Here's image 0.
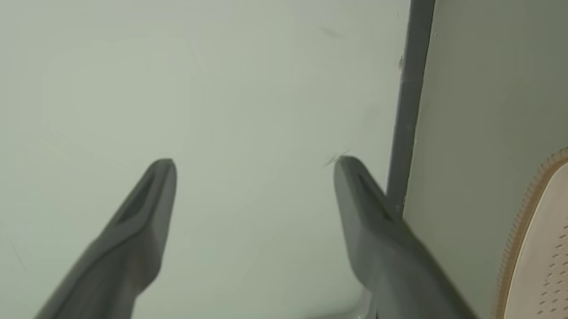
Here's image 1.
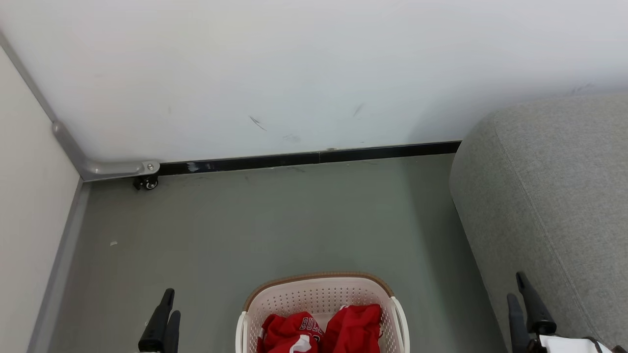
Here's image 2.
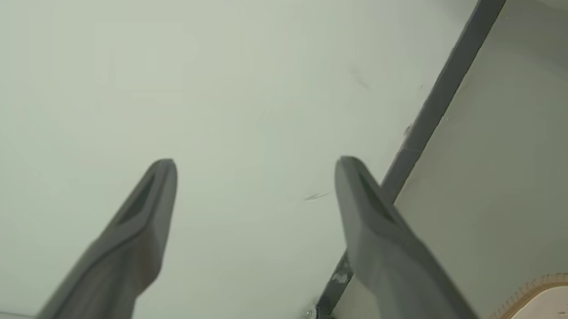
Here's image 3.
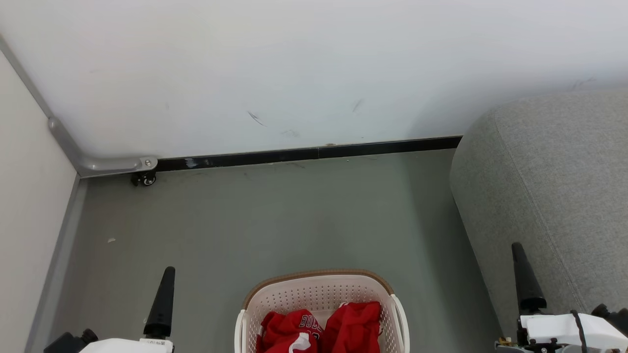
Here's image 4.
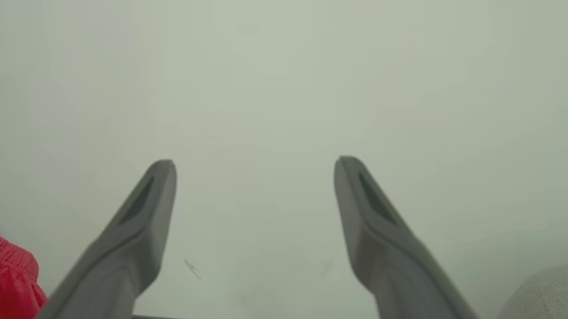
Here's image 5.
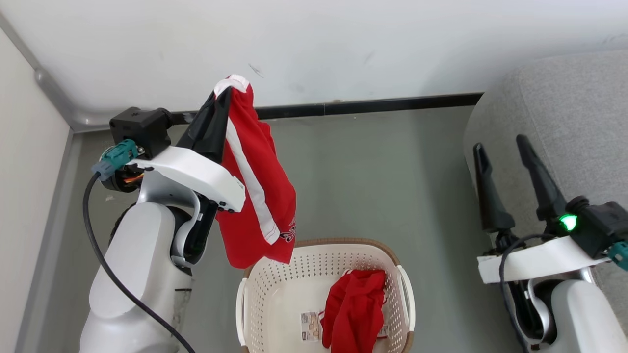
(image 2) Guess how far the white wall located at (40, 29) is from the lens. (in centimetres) Close to 62.2cm.
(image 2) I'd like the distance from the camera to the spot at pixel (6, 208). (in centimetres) Around 77.0cm.
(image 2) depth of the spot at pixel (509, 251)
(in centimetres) I'd say 62.8cm.
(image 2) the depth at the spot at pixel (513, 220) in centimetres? 63.7cm.
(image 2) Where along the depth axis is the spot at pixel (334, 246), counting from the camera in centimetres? About 95.7cm.
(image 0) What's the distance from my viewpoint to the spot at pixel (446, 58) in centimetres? Close to 78.7cm.
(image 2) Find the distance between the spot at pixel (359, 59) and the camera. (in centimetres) That's 75.0cm.
